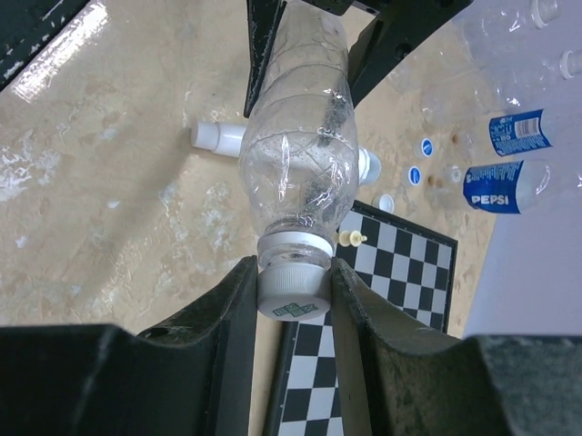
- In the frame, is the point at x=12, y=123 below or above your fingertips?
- The point at x=12, y=123 appears above the fingertips in the frame.
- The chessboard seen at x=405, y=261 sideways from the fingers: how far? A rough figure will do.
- I need to move sideways to line up with the chessboard seen at x=405, y=261, and the move is 15 cm to the right.
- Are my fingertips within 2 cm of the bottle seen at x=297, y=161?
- No.
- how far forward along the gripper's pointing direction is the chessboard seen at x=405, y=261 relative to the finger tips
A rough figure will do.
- For the fingertips to be even with the chessboard seen at x=405, y=261, the arm must advance 20 cm.
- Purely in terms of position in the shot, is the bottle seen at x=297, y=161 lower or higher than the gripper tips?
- In the shot, the bottle seen at x=297, y=161 appears higher than the gripper tips.
